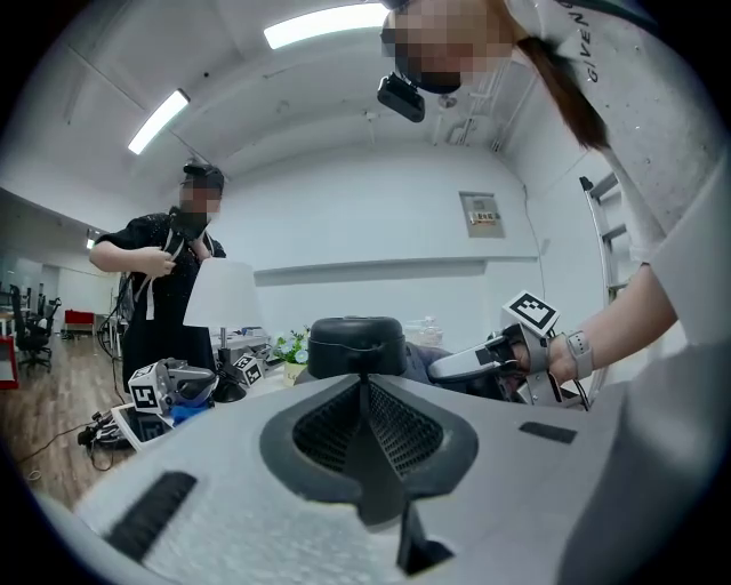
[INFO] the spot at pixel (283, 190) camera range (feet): 6
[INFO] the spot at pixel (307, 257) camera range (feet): 6
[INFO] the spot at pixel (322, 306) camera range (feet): 6
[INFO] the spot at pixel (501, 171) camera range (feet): 5
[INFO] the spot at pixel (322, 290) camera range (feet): 6
